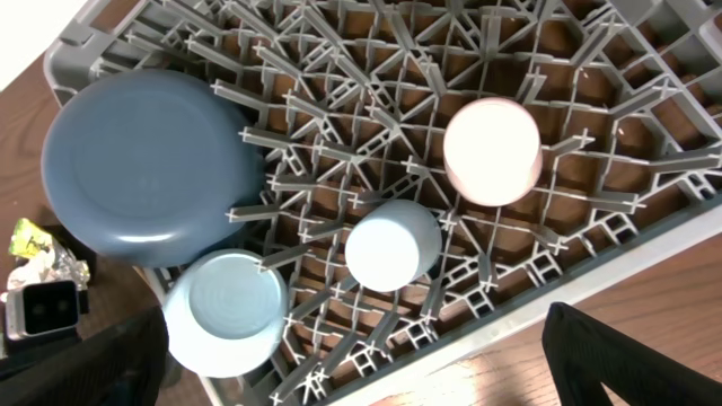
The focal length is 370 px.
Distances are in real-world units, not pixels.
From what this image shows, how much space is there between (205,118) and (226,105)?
27 millimetres

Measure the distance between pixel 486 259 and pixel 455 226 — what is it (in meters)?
0.043

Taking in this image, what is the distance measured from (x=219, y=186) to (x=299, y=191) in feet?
0.288

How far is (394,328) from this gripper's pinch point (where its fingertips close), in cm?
29.5

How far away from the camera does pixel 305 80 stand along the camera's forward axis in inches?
15.35

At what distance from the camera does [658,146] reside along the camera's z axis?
11.70 inches

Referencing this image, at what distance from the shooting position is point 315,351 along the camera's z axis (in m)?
0.400

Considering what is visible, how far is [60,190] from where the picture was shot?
1.025 ft

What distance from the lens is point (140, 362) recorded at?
7.8cm

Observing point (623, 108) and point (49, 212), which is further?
point (49, 212)

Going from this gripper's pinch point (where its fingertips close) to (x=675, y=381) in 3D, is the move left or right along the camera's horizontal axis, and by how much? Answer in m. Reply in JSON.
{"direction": "right", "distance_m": 0.050}

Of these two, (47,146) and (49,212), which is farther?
(49,212)

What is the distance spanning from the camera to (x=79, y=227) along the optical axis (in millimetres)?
318

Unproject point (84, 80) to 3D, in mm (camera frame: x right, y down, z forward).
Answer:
(-318, -140, 421)

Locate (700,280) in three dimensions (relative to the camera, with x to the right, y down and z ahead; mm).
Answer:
(280, 65, 297)

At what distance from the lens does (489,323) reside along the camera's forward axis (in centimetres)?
33.1

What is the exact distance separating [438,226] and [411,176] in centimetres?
5.5

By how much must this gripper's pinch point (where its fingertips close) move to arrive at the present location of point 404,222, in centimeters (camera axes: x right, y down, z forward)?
(3.5, -1.9, 17.9)

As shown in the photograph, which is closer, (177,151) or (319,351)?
(177,151)

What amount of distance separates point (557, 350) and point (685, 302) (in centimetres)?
32.2

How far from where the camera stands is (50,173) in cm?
31.4

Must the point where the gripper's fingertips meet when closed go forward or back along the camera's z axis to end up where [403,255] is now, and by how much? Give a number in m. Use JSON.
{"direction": "forward", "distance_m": 0.171}

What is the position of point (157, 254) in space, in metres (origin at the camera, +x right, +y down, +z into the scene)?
(-0.182, 0.048, 0.331)

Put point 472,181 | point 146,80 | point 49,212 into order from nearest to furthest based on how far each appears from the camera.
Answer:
point 472,181 < point 146,80 < point 49,212

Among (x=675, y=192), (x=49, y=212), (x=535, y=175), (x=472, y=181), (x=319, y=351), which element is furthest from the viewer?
(x=49, y=212)

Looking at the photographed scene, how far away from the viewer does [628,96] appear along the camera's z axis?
293 mm

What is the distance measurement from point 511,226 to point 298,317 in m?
0.209
